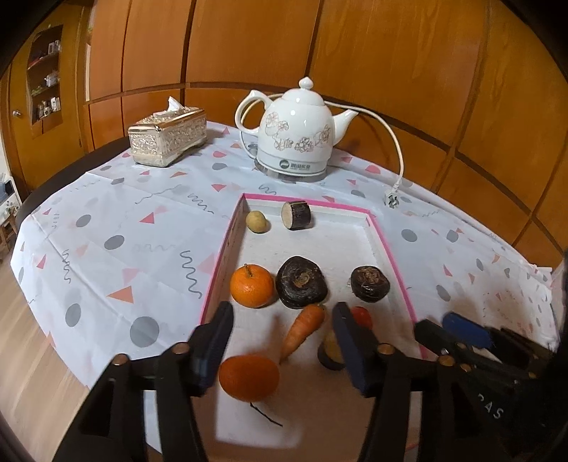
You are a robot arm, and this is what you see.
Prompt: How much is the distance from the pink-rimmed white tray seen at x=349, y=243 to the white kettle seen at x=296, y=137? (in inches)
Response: ~7.8 inches

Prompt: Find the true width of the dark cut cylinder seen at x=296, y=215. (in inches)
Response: ~1.6 inches

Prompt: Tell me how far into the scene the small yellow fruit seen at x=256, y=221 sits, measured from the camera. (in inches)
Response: ~10.3 inches

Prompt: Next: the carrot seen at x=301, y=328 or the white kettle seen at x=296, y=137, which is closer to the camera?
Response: The carrot

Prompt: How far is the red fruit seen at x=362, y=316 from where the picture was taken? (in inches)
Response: ~6.9 inches

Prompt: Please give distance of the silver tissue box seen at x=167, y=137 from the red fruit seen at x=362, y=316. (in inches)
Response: ~17.4 inches

